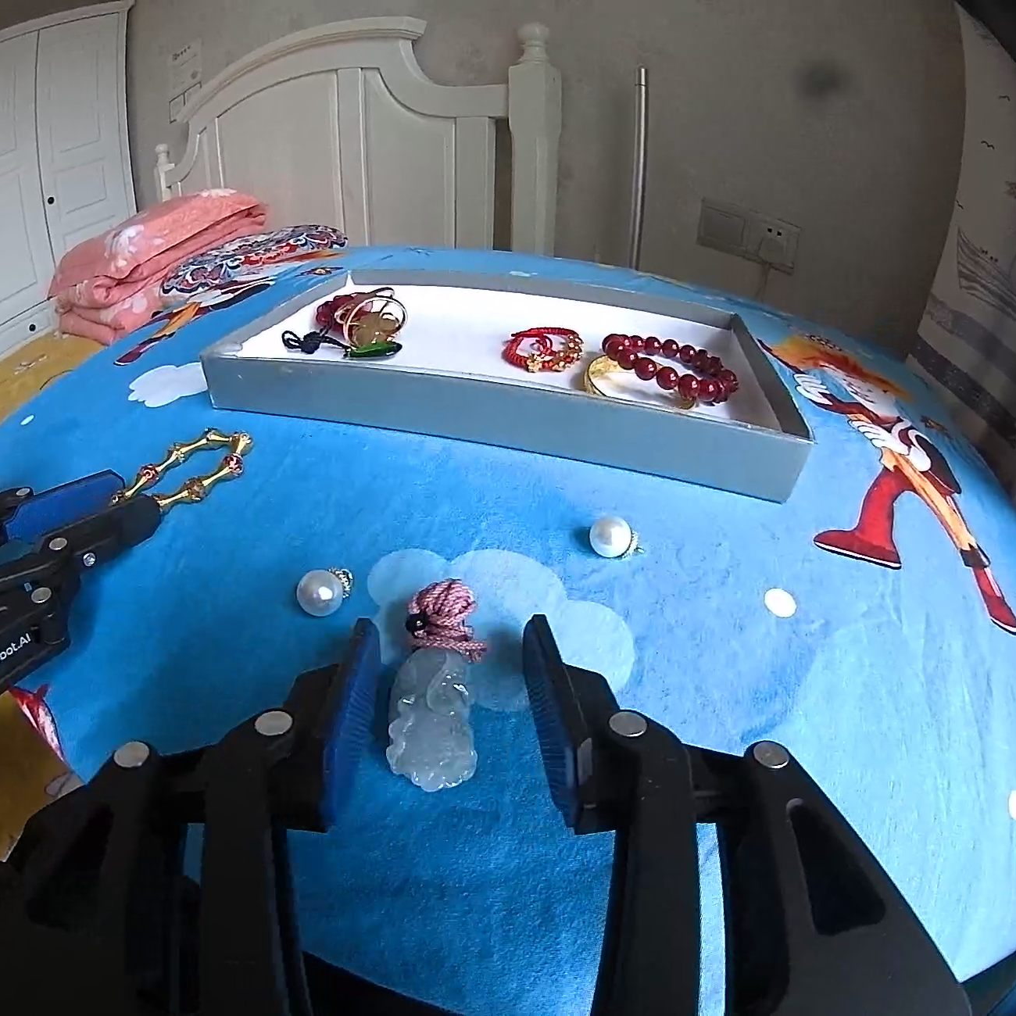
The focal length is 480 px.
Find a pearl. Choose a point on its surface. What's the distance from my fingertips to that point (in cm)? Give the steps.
Where the fingertips would meet: pixel (456, 649), depth ≈ 12.9 cm
Pearl: pixel (321, 591), depth ≈ 13.5 cm
Ahead = object depth - fingertip depth = 13.5 - 12.9 = 0.6 cm
Right of the fingertips ≈ -3.9 cm
Down from the fingertips ≈ -1.5 cm
Straight-line distance = √(ahead² + right² + down²) = √(0.6² + (-3.9)² + (-1.5)²) = 4.2 cm
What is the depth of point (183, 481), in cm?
19.3
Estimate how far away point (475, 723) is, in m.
0.114
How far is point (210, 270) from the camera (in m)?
0.678
